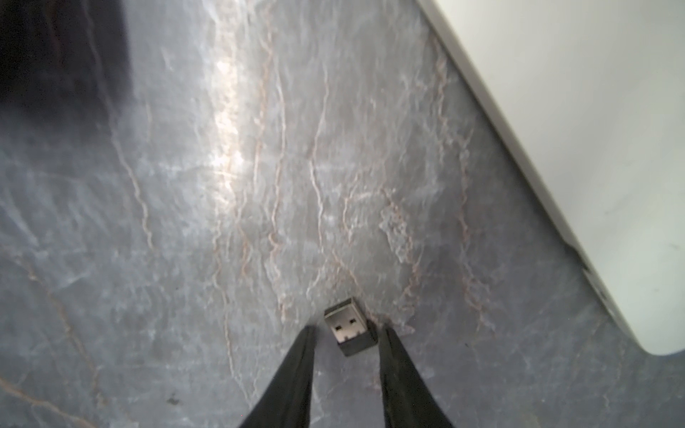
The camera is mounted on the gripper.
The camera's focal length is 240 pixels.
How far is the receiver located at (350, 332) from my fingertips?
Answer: about 0.3 inches
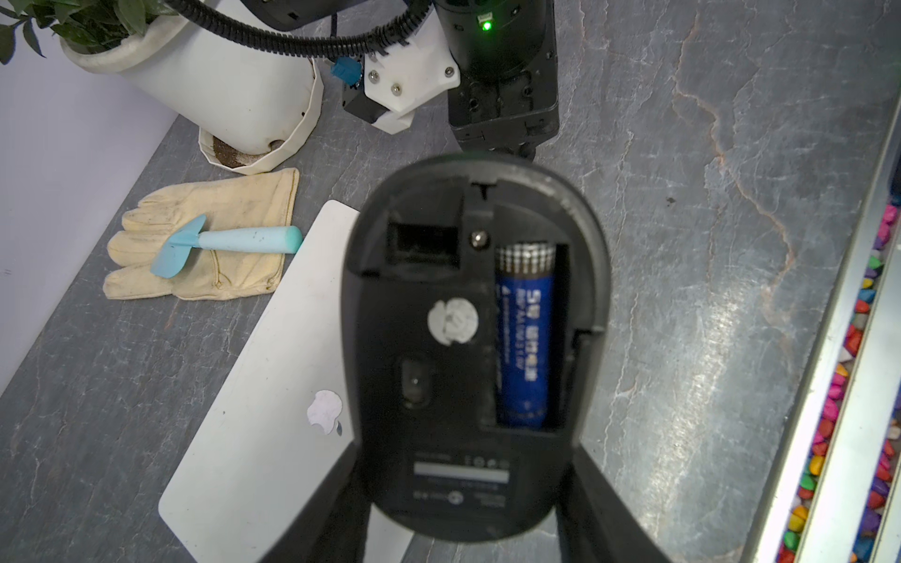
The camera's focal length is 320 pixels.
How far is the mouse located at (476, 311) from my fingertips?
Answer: about 2.1 inches
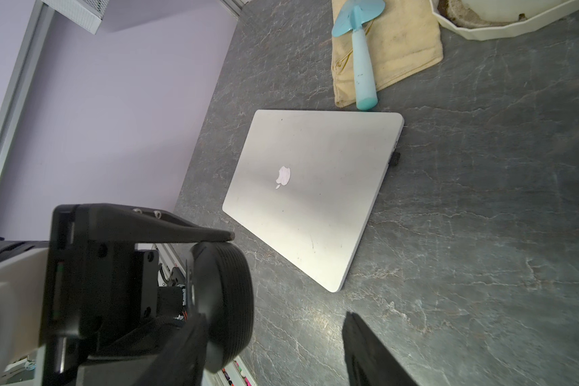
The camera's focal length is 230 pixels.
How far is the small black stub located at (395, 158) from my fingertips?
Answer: about 9.4 inches
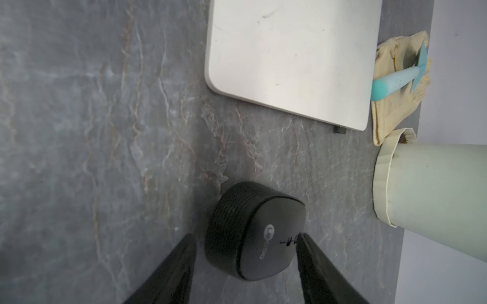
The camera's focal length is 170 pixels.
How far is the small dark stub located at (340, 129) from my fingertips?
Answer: about 6.4 inches
